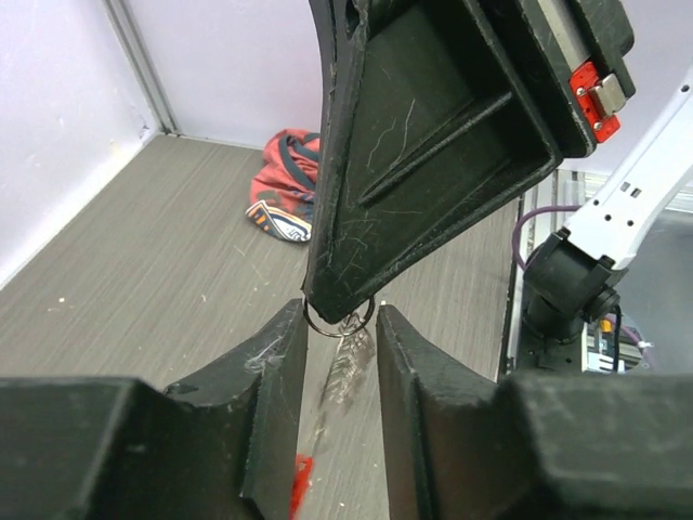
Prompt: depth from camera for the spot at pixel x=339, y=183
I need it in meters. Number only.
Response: 0.114

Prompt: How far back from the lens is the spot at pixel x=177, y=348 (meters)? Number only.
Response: 0.538

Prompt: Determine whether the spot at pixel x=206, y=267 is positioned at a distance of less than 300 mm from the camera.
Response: no

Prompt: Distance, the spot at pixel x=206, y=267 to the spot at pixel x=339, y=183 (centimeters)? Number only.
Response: 54.8

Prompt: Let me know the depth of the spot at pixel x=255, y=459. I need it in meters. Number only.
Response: 0.065

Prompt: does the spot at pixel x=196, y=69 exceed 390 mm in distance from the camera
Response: yes

